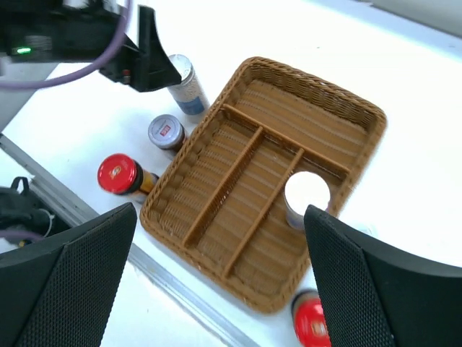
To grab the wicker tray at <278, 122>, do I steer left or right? Right.
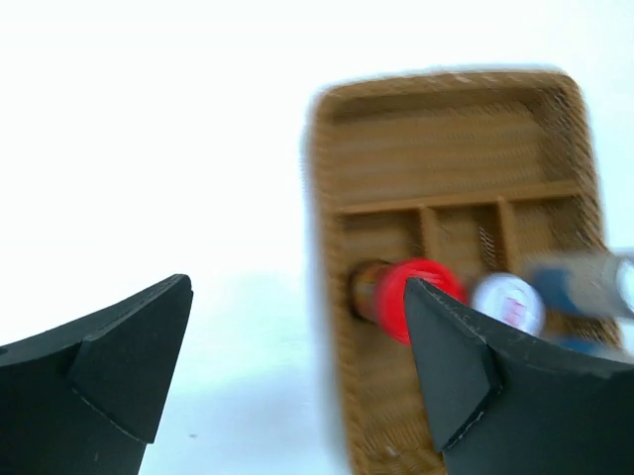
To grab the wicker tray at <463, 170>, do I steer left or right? Right.
